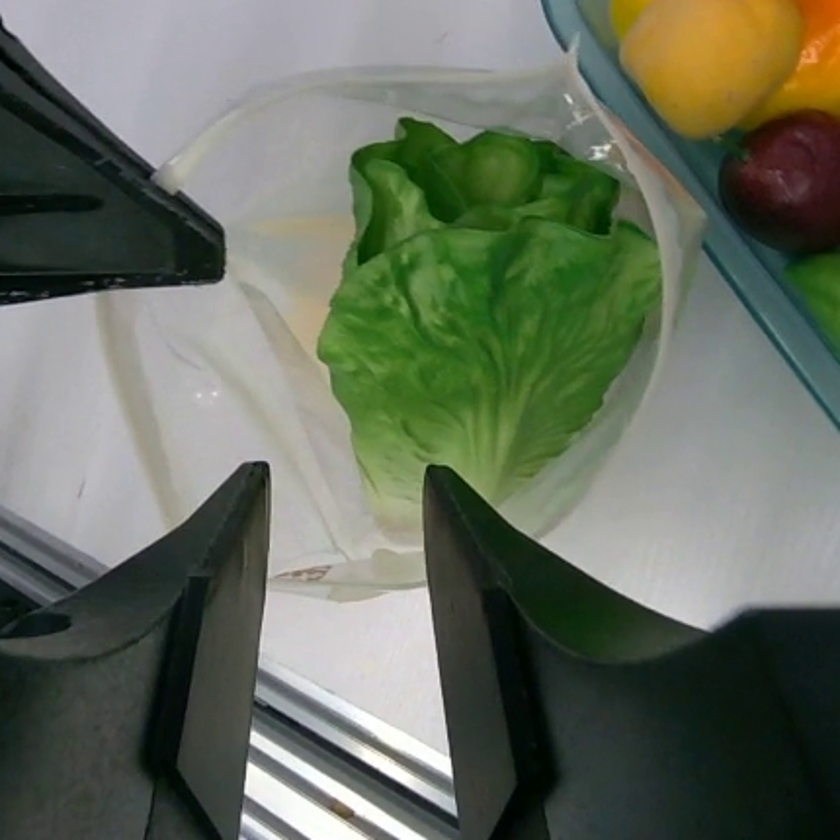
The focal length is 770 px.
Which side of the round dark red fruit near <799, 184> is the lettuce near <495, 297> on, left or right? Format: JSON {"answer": "left"}
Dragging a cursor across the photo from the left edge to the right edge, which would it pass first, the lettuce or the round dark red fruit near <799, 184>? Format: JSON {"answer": "the lettuce"}
